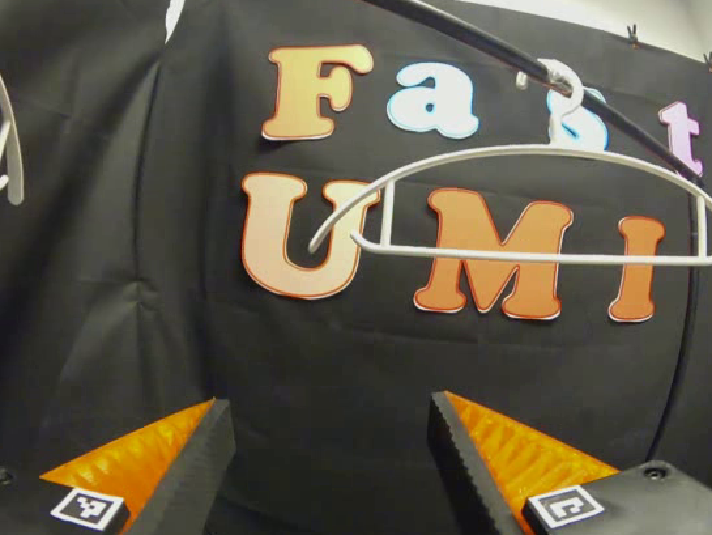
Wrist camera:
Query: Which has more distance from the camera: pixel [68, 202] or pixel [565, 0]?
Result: Pixel [565, 0].
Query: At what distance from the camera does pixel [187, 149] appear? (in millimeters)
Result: 978 mm.
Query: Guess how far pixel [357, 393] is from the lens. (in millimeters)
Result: 876 mm.
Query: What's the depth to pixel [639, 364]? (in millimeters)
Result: 820 mm.
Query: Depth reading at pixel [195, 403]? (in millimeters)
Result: 924 mm.
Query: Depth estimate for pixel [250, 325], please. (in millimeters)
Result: 934 mm.
